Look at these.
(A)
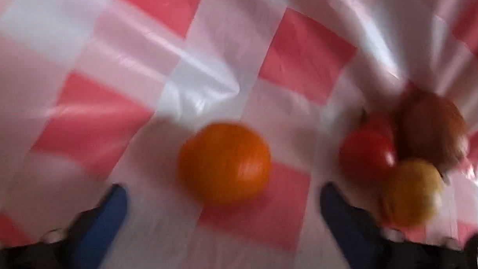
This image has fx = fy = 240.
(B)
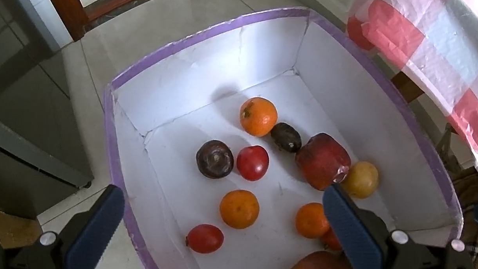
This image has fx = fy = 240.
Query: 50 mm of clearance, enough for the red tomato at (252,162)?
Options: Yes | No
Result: Yes
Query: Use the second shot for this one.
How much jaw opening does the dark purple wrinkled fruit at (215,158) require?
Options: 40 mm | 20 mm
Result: 40 mm
